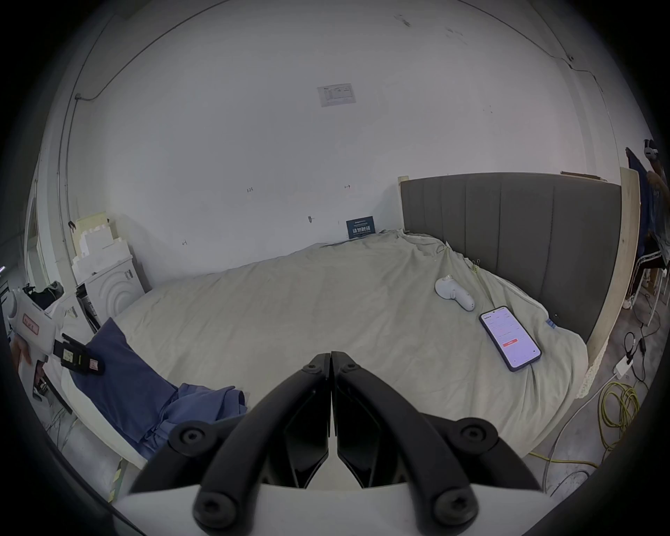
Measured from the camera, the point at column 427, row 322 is 40 centimetres away.
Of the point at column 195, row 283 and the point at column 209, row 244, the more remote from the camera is the point at column 209, row 244.
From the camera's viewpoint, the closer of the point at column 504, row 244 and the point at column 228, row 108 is the point at column 504, row 244.
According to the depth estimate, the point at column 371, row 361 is 35 centimetres from the camera.
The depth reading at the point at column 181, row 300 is 81 centimetres.
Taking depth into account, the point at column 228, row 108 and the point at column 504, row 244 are 161 centimetres apart.
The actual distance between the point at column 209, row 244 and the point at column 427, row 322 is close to 140 centimetres.
